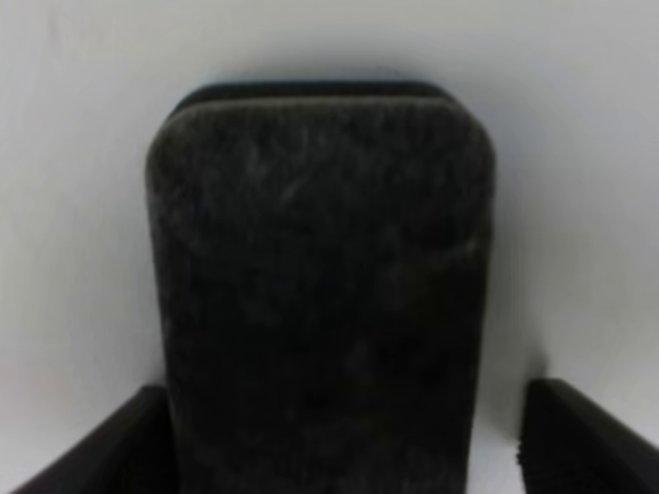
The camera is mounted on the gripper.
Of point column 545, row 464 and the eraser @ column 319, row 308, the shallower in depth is the eraser @ column 319, row 308.
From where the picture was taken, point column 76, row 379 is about 119 mm away.
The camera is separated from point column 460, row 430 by 100 mm.
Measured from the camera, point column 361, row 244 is 88 mm away.
